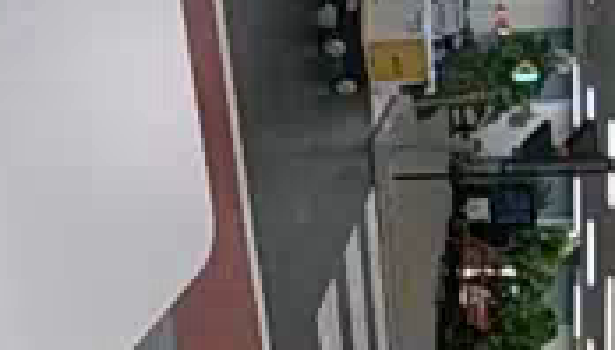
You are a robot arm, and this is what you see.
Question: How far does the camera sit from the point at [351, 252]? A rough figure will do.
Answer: 18 feet.

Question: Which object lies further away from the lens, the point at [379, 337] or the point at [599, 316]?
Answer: The point at [599, 316].

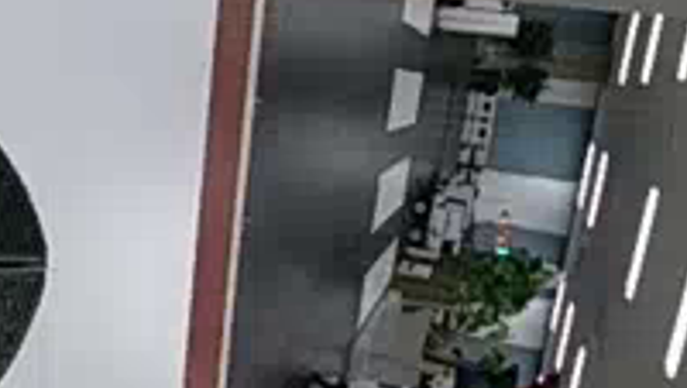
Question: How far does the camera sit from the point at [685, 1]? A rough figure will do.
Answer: 7 feet.

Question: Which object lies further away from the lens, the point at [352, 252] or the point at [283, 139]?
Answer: The point at [352, 252].

